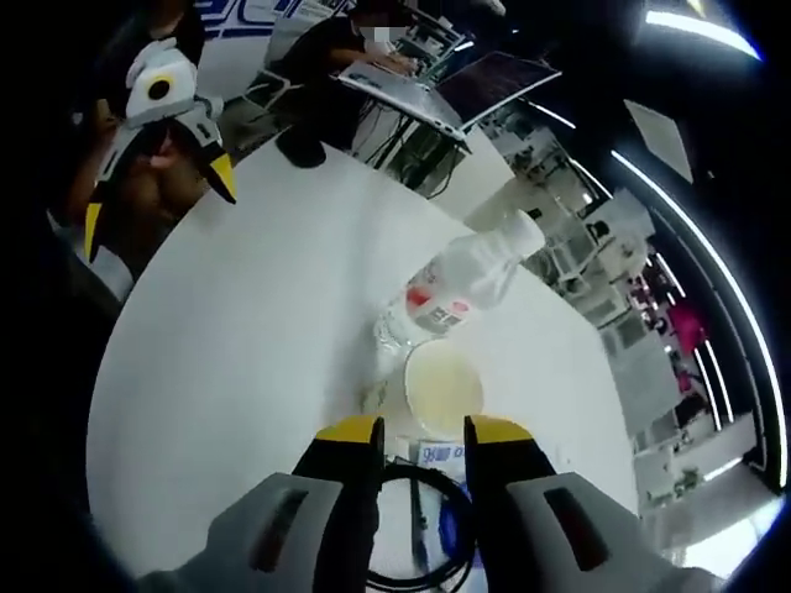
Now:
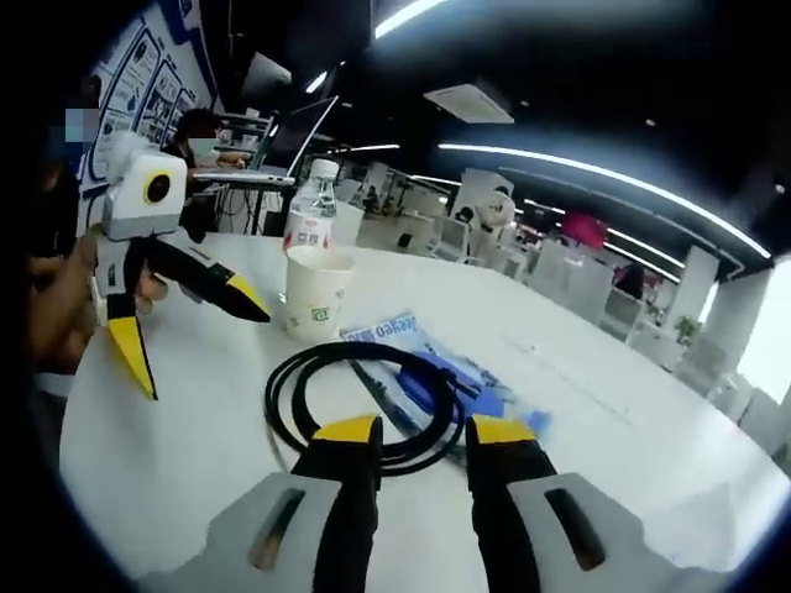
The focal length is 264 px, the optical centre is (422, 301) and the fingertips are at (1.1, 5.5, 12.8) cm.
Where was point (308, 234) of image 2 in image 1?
[448, 314]
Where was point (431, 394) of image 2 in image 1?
[457, 540]
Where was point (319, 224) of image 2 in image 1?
[469, 311]
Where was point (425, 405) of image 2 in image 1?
[447, 548]
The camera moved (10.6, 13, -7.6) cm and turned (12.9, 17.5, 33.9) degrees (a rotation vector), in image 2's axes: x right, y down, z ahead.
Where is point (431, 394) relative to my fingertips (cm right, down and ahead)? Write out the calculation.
Match in image 1: (457, 540)
Lens distortion: too large to triangulate
Depth by eye: about 21.1 cm
Right of the camera: about 0.8 cm
Down from the camera: about 7.9 cm
Offset = (right, down, depth) - fingertips = (0.8, 7.9, 21.1) - (1.1, 5.5, 12.8) = (-0.3, 2.4, 8.3) cm
Would the fingertips close on that exact spot? no
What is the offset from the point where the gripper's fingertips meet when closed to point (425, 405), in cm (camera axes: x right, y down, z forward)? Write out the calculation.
Match in image 1: (447, 548)
Lens distortion: too large to triangulate
Depth by eye: about 20.2 cm
Right of the camera: about 0.3 cm
Down from the camera: about 8.5 cm
Offset = (right, down, depth) - fingertips = (0.3, 8.5, 20.2) - (1.1, 5.5, 12.8) = (-0.8, 3.0, 7.4) cm
Would the fingertips close on that exact spot? no
